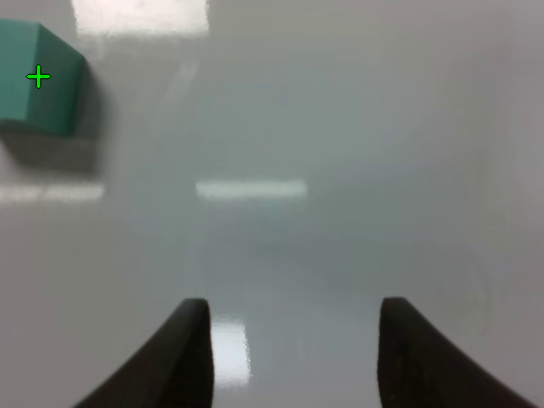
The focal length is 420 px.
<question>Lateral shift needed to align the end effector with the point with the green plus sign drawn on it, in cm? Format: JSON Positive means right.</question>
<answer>{"right_cm": -9.9}</answer>
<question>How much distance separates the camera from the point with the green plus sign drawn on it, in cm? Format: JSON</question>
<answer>{"value_cm": 17.6}</answer>
